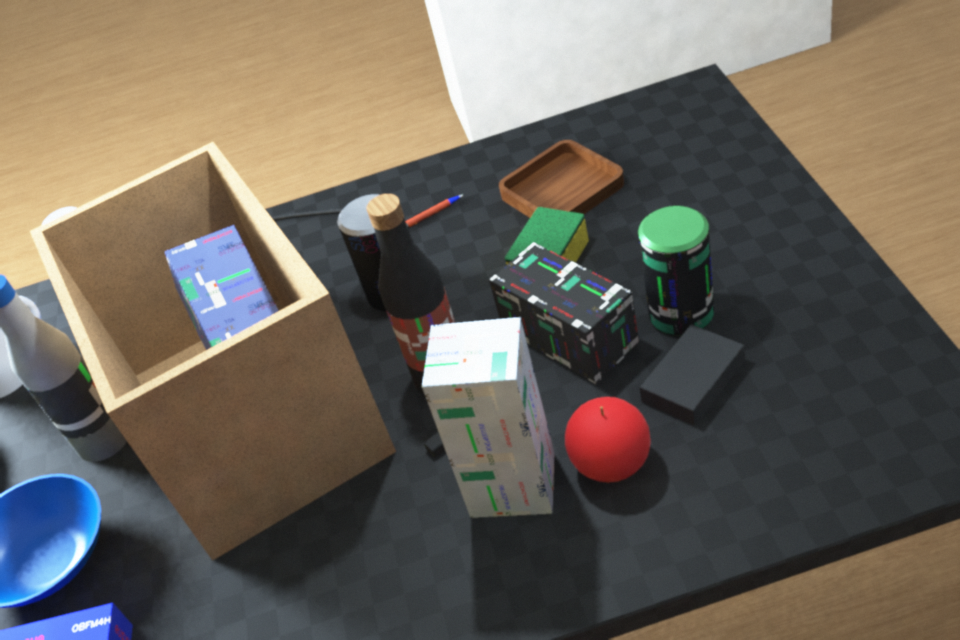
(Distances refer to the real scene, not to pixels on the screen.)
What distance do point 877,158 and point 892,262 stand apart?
1.044 feet

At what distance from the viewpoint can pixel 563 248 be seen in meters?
1.126

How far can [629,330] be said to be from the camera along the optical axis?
1038mm

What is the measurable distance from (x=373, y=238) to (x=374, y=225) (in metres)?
0.160

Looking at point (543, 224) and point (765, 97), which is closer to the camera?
point (543, 224)

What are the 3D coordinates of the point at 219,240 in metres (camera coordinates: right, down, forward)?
(-0.255, -0.078, 1.022)

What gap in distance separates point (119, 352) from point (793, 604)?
1.022 m

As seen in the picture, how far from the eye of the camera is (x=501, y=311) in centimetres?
108.9

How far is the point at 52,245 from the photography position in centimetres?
104.2

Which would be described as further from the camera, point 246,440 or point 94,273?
point 94,273

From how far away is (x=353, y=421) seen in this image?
975mm

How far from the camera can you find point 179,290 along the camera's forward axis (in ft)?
3.422

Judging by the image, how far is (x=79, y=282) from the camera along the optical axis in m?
1.079

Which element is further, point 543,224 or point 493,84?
point 493,84

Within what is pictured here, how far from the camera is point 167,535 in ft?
3.323

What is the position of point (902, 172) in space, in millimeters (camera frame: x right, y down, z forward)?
(867, -303, 2145)

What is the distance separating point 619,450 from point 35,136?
8.467 ft
